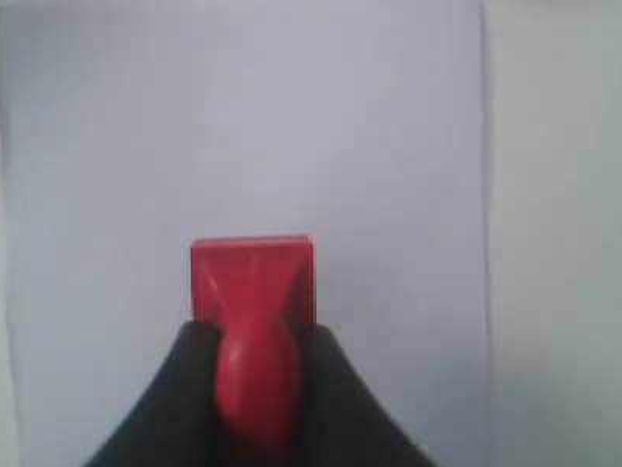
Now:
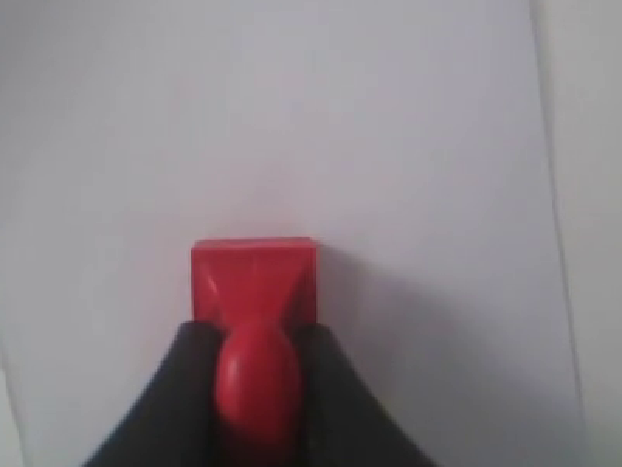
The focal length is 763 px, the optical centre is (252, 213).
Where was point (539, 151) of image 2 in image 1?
[461, 219]
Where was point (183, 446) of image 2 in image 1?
on the gripper
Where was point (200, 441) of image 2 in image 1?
on the gripper
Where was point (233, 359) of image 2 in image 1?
moved
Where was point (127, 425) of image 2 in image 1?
on the gripper
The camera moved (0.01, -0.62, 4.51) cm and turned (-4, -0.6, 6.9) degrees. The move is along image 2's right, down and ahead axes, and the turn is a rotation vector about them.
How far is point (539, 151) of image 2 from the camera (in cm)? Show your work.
In image 1: (461, 219)
Lens distortion: small
With the camera's turn undone = (461, 219) rotated by (4, 0.6, -6.9) degrees = (466, 140)
Parallax in x = 466 − 539 = -73 px
Pixels from centre = 466 − 252 = 214 px
Depth = (focal length × move right − pixels from centre × move ahead) ÷ parallax = (763 × 0.01 − 214 × 4.51) ÷ (-73) = (7.63 − 965.14) ÷ (-73) = -957.51 ÷ (-73) = 13.1 cm
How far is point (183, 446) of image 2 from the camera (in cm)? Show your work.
In image 1: it moves with the camera, so can't triangulate
Estimated depth ≈ 8.5 cm
